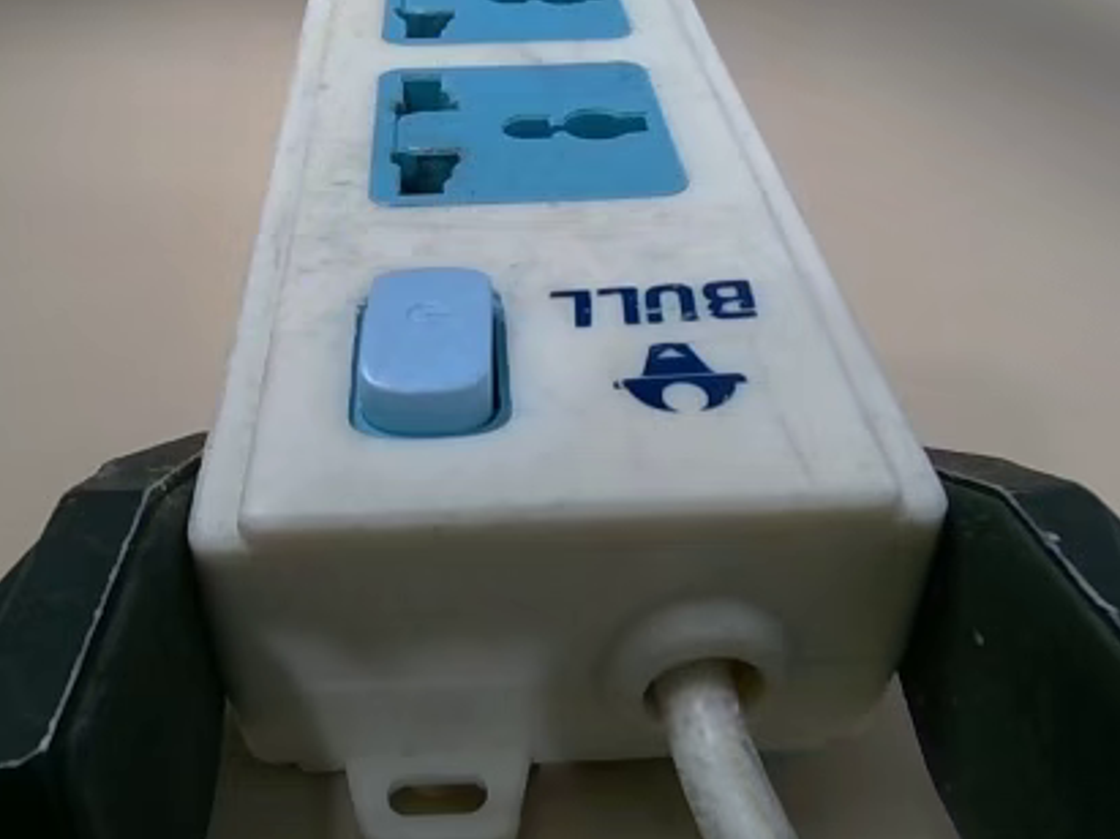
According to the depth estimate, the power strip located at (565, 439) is 8 cm from the camera.
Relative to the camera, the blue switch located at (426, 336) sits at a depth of 9 cm.
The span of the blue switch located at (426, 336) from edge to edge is 1 cm.
